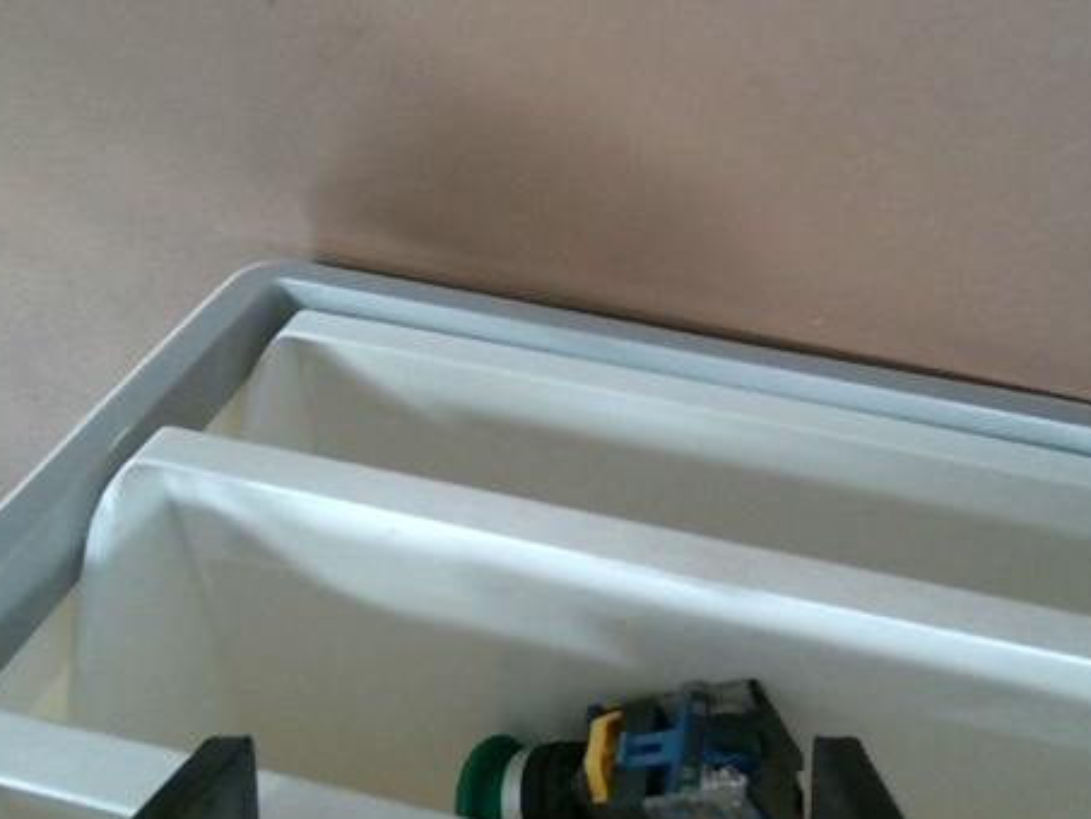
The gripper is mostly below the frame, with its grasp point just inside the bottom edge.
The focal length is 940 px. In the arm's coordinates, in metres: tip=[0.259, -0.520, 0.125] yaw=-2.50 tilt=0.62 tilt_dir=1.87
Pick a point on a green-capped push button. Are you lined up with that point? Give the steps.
Green-capped push button: pixel (639, 784)
Spot straight below the gripper: (536, 787)
Offset right in the image ~ 0.014 m
Offset up in the image ~ -0.035 m
Image right, in the arm's axes = (cos(yaw), sin(yaw)) = (cos(-2.50), sin(-2.50)) = (-0.801, -0.598)
Image up, in the arm's axes = (-sin(yaw), cos(yaw)) = (0.598, -0.801)
Move = offset right * image right + offset up * image up = 0.014 * (-0.801, -0.598) + (-0.035) * (0.598, -0.801) = (-0.032, 0.020) m
New position = tip + move = (0.259, -0.520) + (-0.032, 0.020) = (0.227, -0.500) m
Distance to move = sqrt((-0.032)**2 + 0.020**2) = 0.038 m
Lined up (within 0.02 m)? 0.038 >= 0.02, so no
